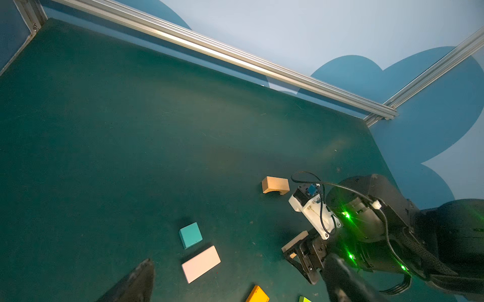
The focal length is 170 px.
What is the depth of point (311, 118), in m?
0.62
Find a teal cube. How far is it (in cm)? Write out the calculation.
Location: (190, 235)
Edges: (187, 226), (193, 244)
Span in pixels = sqrt((193 - 187)**2 + (244 - 226)**2) = 19 px
True span ~ 3.1 cm
Distance = focal length * true span / span in pixels = 170 * 3.1 / 19 = 27.7 cm
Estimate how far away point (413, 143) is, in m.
0.65
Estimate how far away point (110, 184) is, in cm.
29.7
